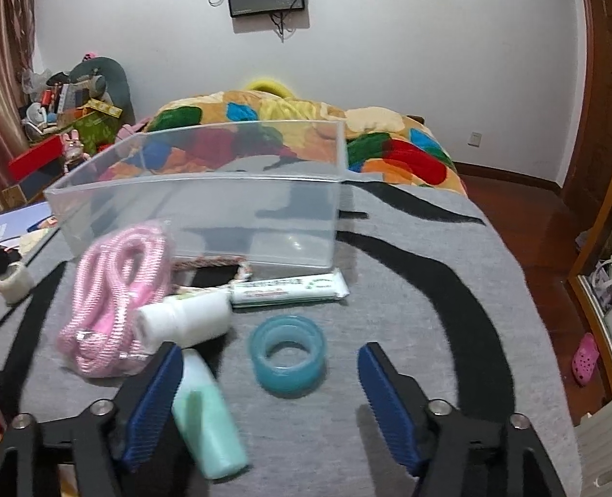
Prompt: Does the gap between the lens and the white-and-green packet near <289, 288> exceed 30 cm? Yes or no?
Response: No

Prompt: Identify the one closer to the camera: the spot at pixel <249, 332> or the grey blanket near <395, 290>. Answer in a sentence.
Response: Between the spot at pixel <249, 332> and the grey blanket near <395, 290>, the lens is nearest to the spot at pixel <249, 332>.

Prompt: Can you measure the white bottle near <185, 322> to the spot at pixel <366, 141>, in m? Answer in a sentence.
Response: The real-world distance between the white bottle near <185, 322> and the spot at pixel <366, 141> is approximately 0.695 m.

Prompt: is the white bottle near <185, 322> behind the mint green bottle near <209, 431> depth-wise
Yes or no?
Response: Yes

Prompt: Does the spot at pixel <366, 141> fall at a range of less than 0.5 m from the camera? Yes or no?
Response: No

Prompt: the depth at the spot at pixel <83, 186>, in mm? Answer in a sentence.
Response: In this image, the depth of the spot at pixel <83, 186> is roughly 187 mm.

